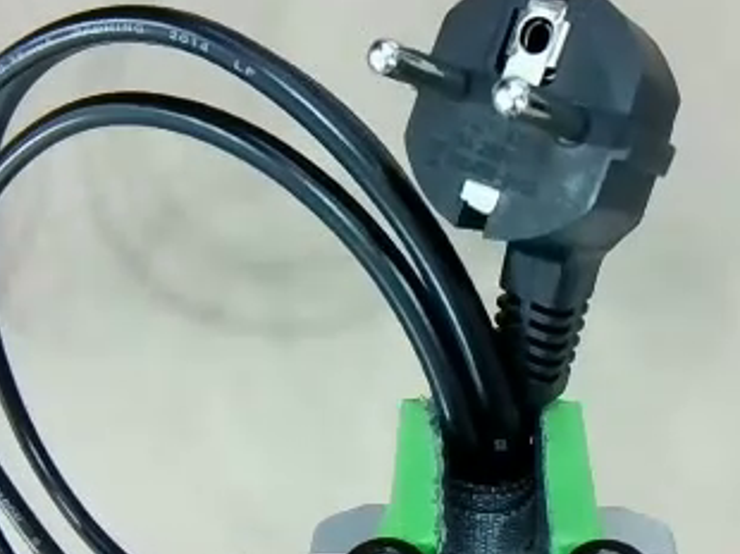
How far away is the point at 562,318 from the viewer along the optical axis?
5.39 inches

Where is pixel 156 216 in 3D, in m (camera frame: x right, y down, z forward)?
(-0.068, -0.019, 0.268)

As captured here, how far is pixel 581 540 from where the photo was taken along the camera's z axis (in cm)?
11.1

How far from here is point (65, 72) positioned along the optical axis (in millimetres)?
253

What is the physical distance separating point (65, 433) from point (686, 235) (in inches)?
8.94

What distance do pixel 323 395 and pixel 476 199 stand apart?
0.17 metres

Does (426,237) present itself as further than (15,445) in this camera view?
No

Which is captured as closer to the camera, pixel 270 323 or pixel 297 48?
pixel 297 48

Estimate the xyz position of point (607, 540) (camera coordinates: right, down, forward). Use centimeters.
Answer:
(3.2, 3.6, 10.9)

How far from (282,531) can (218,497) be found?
0.03m

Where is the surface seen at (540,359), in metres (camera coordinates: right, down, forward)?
(0.028, 0.014, 0.140)

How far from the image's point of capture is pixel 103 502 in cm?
31.3

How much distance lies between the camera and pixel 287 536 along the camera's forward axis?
0.31 metres

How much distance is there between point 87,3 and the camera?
24.5cm

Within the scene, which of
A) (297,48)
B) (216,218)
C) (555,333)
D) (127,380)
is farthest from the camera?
(127,380)

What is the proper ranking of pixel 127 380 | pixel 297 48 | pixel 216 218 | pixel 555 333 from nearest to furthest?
pixel 555 333 < pixel 297 48 < pixel 216 218 < pixel 127 380

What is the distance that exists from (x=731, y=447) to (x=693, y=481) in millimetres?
18

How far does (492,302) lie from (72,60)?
15.0 cm

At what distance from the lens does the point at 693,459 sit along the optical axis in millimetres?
272

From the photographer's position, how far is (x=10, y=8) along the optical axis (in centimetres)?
25.0

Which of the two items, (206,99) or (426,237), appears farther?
(206,99)

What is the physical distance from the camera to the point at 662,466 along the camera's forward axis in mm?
275

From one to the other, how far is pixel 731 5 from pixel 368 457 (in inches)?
7.29
